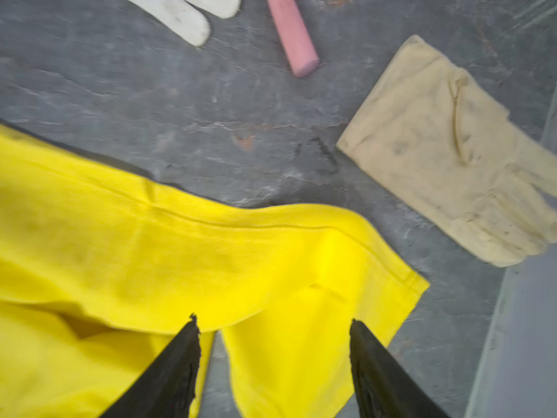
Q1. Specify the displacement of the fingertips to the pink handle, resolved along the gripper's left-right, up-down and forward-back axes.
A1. Right 0.02 meters; up 0.12 meters; forward 0.18 meters

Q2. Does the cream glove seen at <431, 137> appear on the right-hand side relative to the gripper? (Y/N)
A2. Y

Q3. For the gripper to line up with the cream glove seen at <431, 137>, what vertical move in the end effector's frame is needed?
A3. Up 0.04 meters

